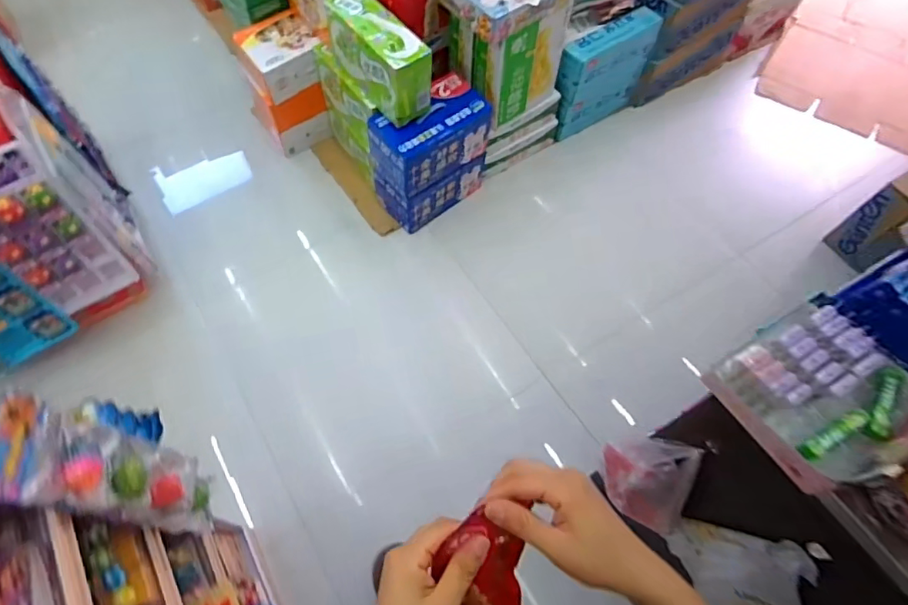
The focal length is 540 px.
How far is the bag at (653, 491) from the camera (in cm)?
100.8
